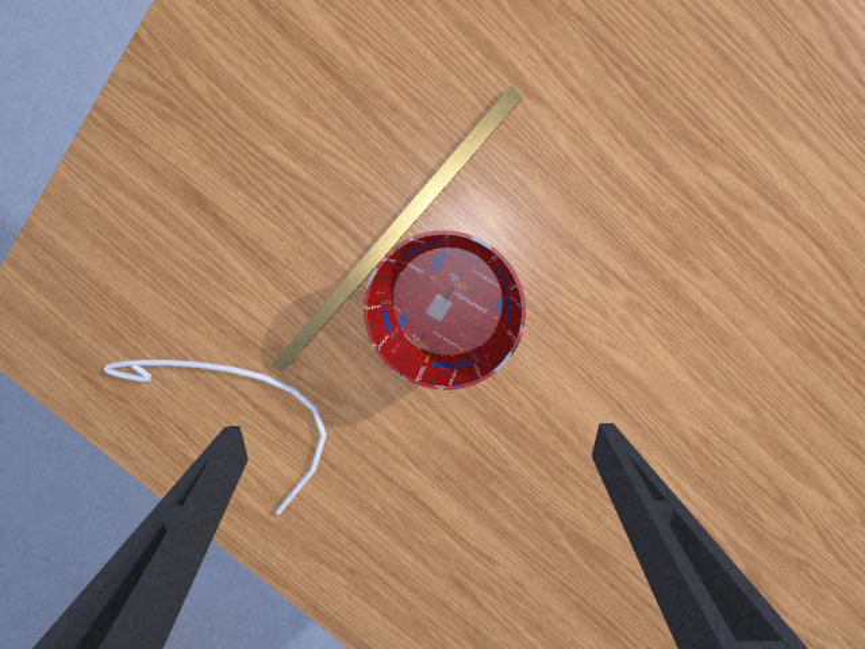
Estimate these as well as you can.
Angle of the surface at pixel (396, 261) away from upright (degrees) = 16 deg
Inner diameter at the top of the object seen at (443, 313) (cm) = 10.7 cm
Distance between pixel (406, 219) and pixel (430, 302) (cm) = 6.5 cm
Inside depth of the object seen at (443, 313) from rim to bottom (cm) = 4.0 cm
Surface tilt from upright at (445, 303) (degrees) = 90 deg
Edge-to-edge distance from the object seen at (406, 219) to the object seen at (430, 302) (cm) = 1.5 cm
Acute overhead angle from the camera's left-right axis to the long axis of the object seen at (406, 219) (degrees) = 48 deg
